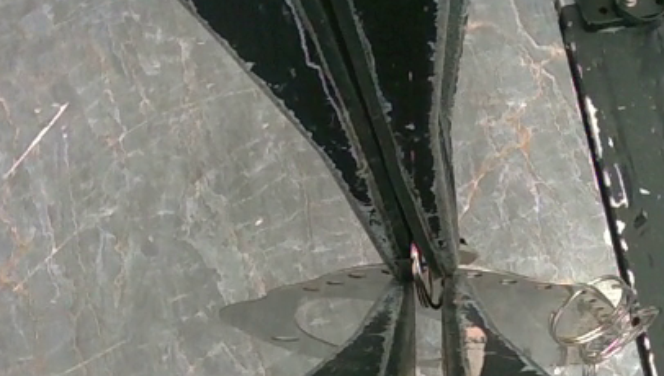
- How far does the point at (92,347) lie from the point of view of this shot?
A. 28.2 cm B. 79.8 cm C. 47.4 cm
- C. 47.4 cm
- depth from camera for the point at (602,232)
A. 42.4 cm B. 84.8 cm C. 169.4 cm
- A. 42.4 cm
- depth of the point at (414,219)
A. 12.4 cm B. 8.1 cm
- A. 12.4 cm
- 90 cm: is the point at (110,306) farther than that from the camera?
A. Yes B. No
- B. No
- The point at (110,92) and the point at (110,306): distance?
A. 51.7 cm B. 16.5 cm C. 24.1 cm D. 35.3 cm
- B. 16.5 cm
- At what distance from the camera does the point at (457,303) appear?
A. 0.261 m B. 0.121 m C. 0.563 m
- B. 0.121 m
